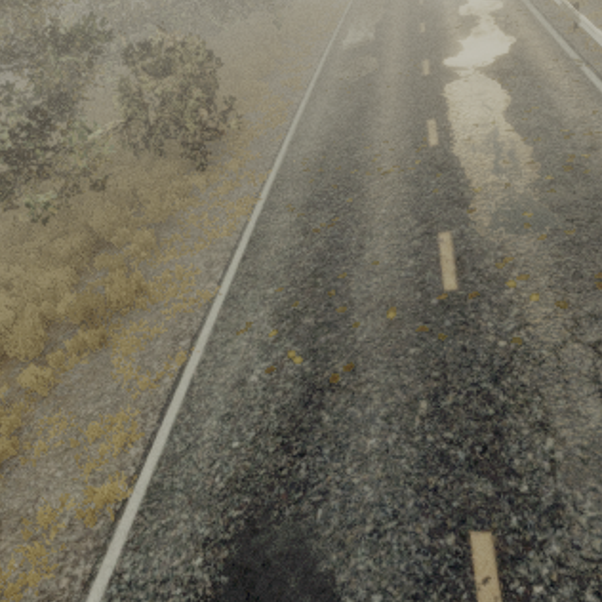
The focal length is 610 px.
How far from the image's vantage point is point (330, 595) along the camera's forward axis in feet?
17.9

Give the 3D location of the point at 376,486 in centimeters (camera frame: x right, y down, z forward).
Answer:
(72, 176, 618)

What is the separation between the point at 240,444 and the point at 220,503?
756 mm

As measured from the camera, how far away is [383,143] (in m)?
13.1

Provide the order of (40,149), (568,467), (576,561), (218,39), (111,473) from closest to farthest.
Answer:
(576,561) < (568,467) < (111,473) < (40,149) < (218,39)

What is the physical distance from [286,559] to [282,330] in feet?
11.2

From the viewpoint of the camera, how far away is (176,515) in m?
6.64

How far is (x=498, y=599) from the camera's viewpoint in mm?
5076

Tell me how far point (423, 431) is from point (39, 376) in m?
5.91

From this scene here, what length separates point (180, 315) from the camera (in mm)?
10129

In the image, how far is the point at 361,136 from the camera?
13.9m

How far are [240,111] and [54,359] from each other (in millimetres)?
11692

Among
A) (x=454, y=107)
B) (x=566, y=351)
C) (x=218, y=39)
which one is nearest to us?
(x=566, y=351)

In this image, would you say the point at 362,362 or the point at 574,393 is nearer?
the point at 574,393

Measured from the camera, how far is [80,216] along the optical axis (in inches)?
549

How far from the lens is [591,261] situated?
811 cm

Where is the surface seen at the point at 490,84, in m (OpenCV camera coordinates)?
(4.61, -5.32, 14.46)

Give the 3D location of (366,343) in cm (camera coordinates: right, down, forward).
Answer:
(83, 50, 792)

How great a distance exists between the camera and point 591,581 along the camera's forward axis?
501 cm

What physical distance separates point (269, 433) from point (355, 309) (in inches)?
89.0

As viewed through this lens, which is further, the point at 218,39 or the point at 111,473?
the point at 218,39

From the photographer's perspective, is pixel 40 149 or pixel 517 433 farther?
pixel 40 149

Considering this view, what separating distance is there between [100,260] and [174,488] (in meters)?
5.87
